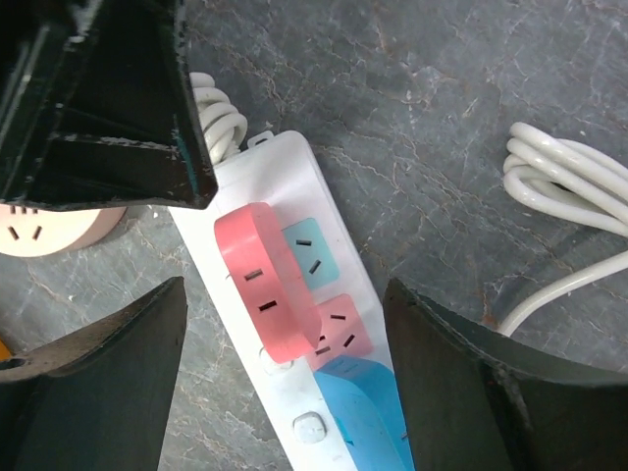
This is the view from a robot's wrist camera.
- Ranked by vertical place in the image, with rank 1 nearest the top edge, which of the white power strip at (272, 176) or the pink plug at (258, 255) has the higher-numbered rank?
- the pink plug
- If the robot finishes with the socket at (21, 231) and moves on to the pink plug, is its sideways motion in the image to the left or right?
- right
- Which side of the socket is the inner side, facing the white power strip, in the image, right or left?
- right
